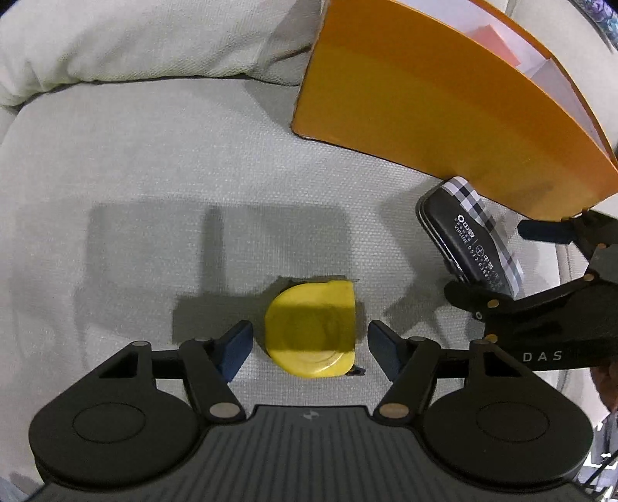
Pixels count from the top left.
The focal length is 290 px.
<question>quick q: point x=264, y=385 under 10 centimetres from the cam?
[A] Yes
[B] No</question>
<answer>[B]</answer>
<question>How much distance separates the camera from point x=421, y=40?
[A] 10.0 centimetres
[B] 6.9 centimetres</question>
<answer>[A]</answer>
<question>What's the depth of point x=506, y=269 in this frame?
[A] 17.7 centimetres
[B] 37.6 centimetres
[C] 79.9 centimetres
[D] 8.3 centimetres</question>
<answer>[A]</answer>
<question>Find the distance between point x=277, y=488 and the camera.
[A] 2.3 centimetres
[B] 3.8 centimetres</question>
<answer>[B]</answer>
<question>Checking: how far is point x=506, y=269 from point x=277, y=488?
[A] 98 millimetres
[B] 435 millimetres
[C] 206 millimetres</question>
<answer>[C]</answer>
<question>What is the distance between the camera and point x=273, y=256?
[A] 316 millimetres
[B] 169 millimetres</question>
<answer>[B]</answer>
